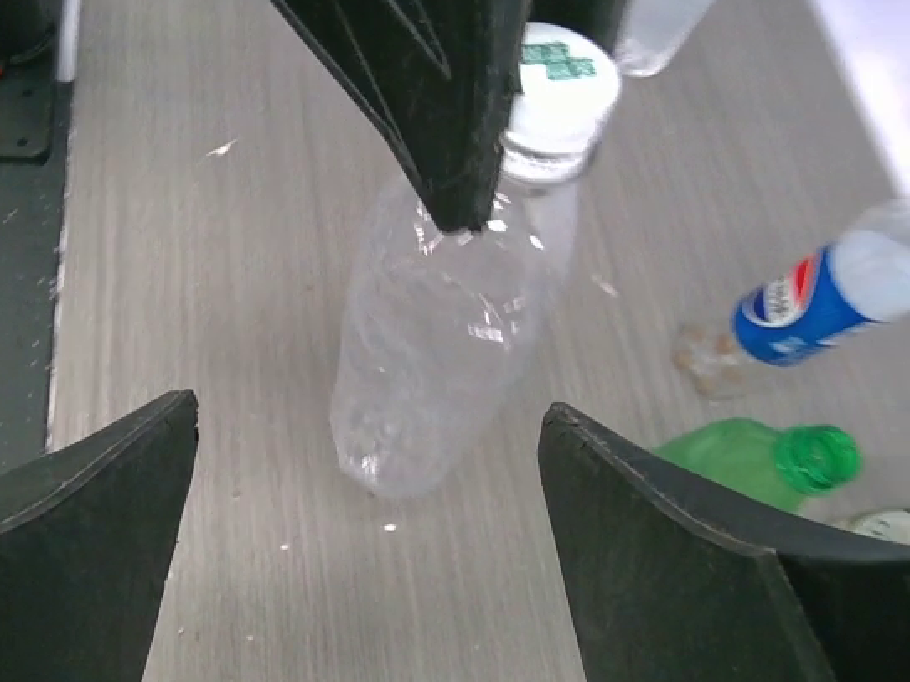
**If this photo were printed on thin paper and viewed from the printed side, on which side would the bottle at (778, 468) be: right or left?
a. left
b. right**
b

**Moving the cap at (568, 81) and the bottle at (778, 468) only sideways so that one eclipses the other as seen from the camera, which gets eclipsed, the cap at (568, 81) or the bottle at (778, 468)?
a. the bottle
b. the cap**
a

**A rangefinder aimed at the bottle at (778, 468) accidentally measured the cap at (568, 81) instead. Is the resulting reading for the bottle at (778, 468) too high or too low?
a. too low
b. too high**
a

**If the photo is cropped starting at the lower edge, would the cap at (568, 81) be removed before the bottle at (778, 468)?
a. yes
b. no**
b

**If this photo were flipped horizontally, which side of the cap at (568, 81) would the bottle at (778, 468) appear on, right or left?
a. left
b. right**
a

**In standard image coordinates, where y grows downward, which of the cap at (568, 81) or the bottle at (778, 468) has the smaller y value?
a. the bottle
b. the cap**
b

